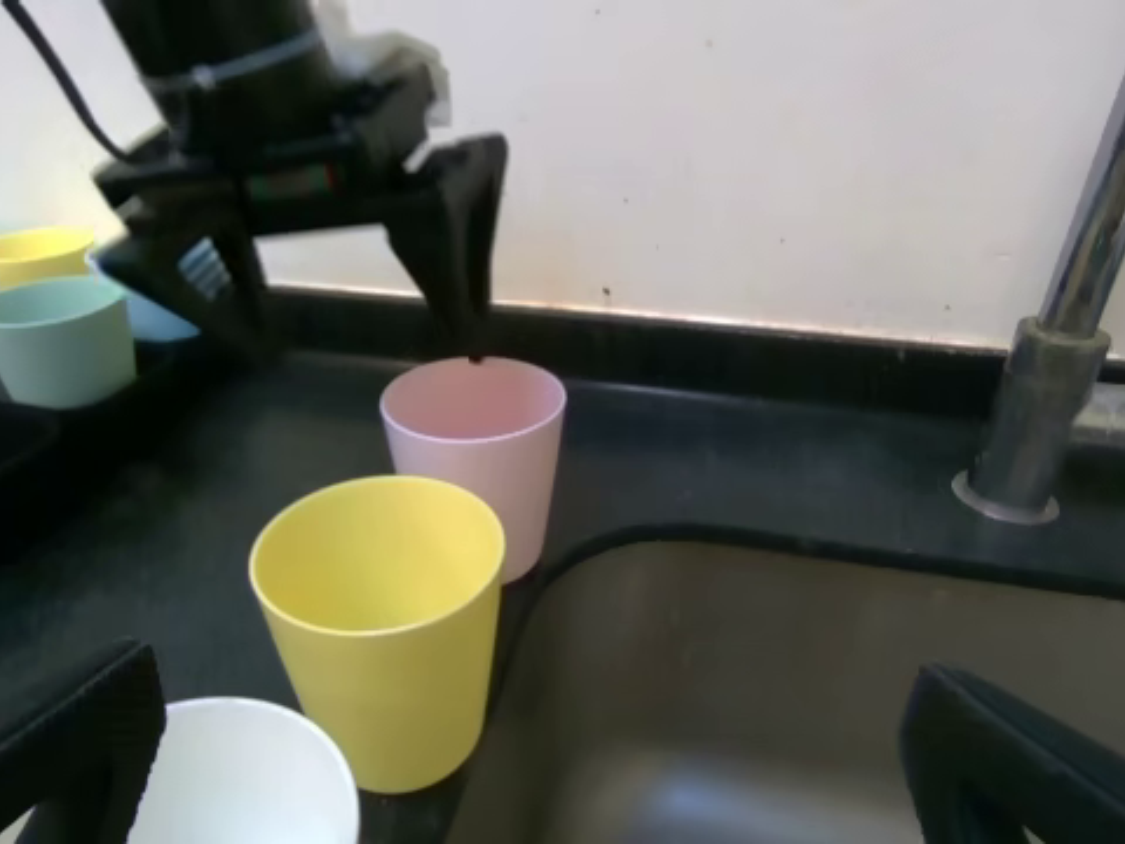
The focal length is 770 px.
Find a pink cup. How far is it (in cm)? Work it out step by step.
Position in the image: (474, 458)
Endpoints: (389, 451), (553, 476)
Apparent size = √((553 - 389)² + (476 - 451)²) = 166 px
Physical size ≈ 6.8 cm
Depth = focal length × physical size / apparent size = 770 × 6.8 / 166 = 31.5 cm
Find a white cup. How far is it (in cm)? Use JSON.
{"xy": [240, 774], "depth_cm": 17.7}
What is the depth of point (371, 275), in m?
0.53
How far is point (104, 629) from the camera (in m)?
0.32
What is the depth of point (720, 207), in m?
0.46
